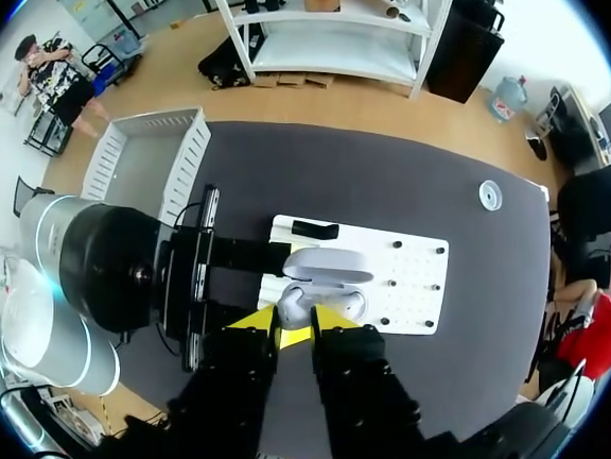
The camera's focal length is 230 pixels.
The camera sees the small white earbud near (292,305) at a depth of 10.8cm.
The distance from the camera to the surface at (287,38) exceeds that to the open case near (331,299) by 113.7cm.
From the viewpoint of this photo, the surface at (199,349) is 13.2cm away.
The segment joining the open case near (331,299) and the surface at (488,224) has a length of 40.9cm.
